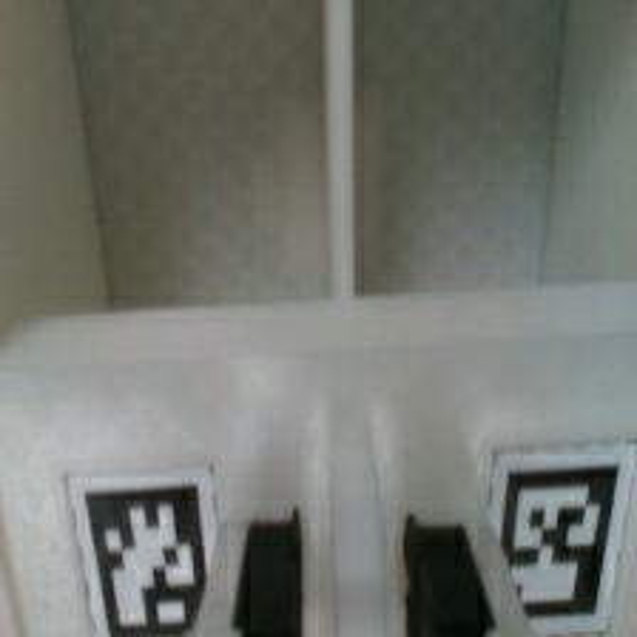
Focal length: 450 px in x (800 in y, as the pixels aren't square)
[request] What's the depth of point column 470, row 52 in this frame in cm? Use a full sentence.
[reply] From the lens, point column 470, row 52 is about 11.5 centimetres away.
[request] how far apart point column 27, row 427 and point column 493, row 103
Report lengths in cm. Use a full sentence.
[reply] distance from point column 27, row 427 to point column 493, row 103 is roughly 11.1 centimetres
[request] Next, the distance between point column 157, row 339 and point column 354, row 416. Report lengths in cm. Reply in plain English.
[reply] Straight-line distance, point column 157, row 339 to point column 354, row 416: 3.1 centimetres.
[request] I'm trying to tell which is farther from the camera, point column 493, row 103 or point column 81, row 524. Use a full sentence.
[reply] Between point column 493, row 103 and point column 81, row 524, the more distant from the lens is point column 493, row 103.
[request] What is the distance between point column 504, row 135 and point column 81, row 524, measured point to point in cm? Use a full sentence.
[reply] The real-world distance between point column 504, row 135 and point column 81, row 524 is approximately 11.0 centimetres.
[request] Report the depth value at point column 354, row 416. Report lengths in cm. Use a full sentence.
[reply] In this image, the depth of point column 354, row 416 is roughly 6.9 centimetres.
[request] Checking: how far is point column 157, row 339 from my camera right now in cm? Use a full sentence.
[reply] From where the picture was taken, point column 157, row 339 is about 7.0 centimetres away.
